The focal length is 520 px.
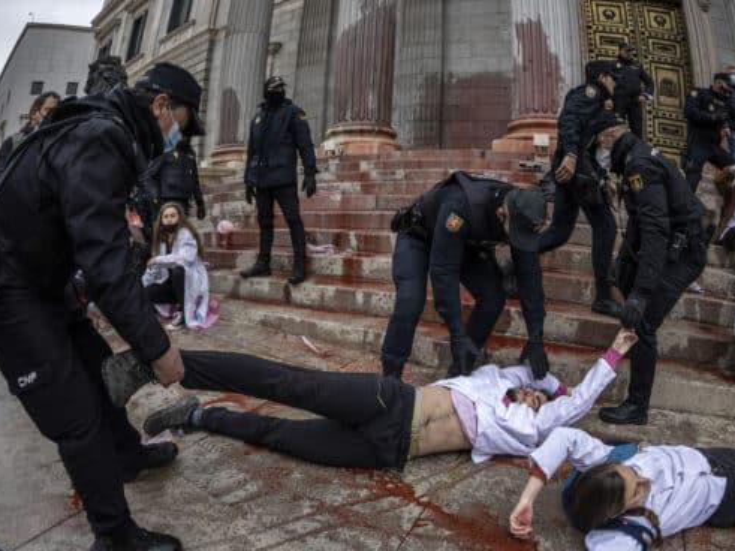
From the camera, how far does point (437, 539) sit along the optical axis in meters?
2.13

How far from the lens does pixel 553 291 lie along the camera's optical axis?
467 centimetres

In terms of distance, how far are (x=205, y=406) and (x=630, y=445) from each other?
2.49 metres

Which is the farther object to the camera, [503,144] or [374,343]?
[503,144]

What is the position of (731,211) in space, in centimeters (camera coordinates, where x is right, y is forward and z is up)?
(386, 517, 67)

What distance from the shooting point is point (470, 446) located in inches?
109

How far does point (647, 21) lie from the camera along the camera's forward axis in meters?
11.0

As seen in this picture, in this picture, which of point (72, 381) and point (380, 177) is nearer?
point (72, 381)

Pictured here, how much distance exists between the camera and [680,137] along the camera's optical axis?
10733 millimetres

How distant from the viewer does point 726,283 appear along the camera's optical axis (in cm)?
472

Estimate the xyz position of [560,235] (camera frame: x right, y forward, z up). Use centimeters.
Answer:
(164, 425, 34)

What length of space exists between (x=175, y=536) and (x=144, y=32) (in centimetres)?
2485

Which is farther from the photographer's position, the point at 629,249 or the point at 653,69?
the point at 653,69

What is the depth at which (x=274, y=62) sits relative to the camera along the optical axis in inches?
598

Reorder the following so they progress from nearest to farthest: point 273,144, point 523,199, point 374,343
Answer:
point 523,199 < point 374,343 < point 273,144

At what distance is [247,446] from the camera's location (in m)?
2.91

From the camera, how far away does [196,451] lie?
287cm

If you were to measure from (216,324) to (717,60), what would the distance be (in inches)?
493

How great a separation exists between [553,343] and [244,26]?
1156cm

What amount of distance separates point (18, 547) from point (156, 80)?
194 centimetres

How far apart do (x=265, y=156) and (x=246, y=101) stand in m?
7.98

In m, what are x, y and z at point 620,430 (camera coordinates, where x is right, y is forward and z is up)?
(1.55, 3.04, -0.95)

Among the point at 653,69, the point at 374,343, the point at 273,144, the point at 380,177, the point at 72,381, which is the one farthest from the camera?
the point at 653,69
